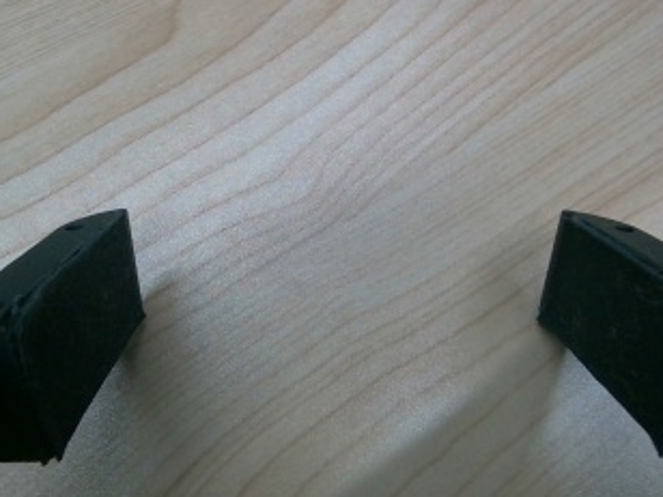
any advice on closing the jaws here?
Keep them clear of the surface.
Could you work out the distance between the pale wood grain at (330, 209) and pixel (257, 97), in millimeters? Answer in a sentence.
They're about 38 mm apart.
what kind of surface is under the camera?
Light wood-grain surface, maybe a tabletop.
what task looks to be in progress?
None obvious, the gripper's just open and empty.
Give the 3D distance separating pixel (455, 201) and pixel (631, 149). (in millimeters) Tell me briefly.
Best guess: 50 mm.
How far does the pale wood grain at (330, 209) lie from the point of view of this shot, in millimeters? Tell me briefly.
About 110 mm.
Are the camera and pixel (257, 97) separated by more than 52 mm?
yes
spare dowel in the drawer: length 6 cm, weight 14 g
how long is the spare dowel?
The spare dowel is 6 cm long.
